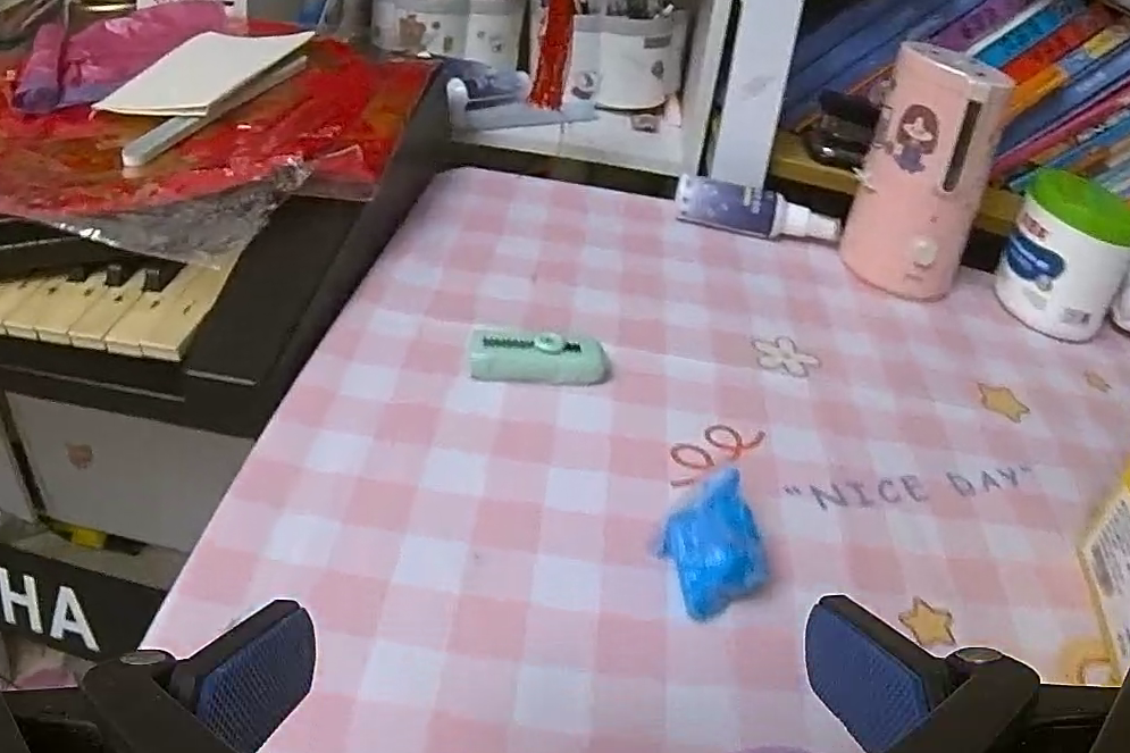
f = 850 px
**Provide the 3D position vector of the green eraser in the camera's frame, axes x right, y down, z forward, in cm.**
(-1.3, -2.5, 41.9)

**Could you estimate the x, y, z coordinates of the blue packet relative to the camera? I'd like them in cm, and the axes are x right, y down, z forward.**
(5.7, 5.5, 31.3)

